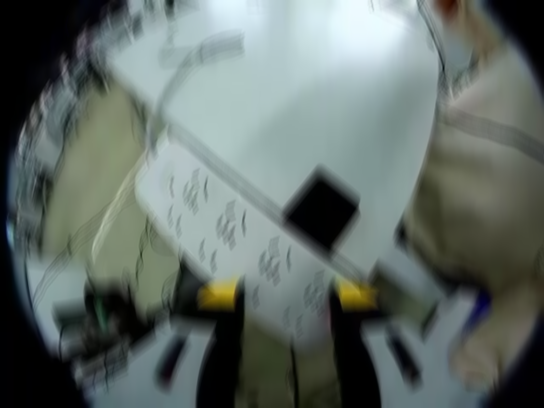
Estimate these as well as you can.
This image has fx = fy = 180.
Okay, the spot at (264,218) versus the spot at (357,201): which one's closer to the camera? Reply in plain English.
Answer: Between the spot at (264,218) and the spot at (357,201), the one more in the foreground is the spot at (264,218).
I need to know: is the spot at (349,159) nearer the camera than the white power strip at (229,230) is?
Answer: No.
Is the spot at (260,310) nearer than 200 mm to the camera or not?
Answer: Yes.
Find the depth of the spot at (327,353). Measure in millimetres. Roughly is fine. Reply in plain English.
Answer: The spot at (327,353) has a depth from the camera of 733 mm.
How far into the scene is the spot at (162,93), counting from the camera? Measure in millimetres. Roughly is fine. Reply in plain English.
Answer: The spot at (162,93) appears at a camera distance of 169 mm.
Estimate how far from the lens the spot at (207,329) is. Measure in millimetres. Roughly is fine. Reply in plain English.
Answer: The camera's distance to the spot at (207,329) comes out to 55 mm.
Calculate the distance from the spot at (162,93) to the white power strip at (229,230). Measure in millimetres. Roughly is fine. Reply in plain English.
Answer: distance from the spot at (162,93) to the white power strip at (229,230) is roughly 219 mm
